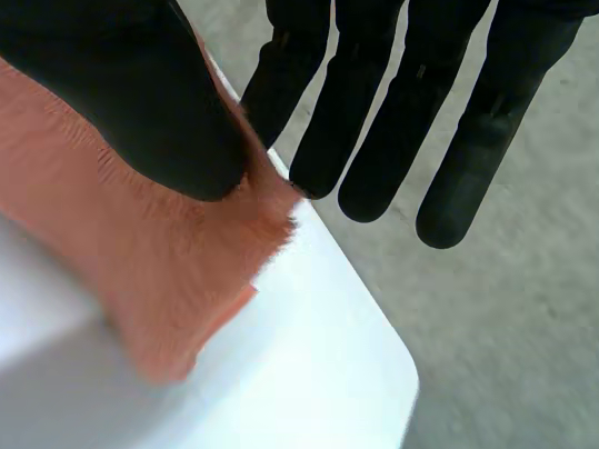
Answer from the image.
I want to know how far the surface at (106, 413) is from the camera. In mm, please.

287 mm, roughly.

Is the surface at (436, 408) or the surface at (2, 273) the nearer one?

The surface at (2, 273), it seems.

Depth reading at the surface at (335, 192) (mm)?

Estimated at 674 mm.

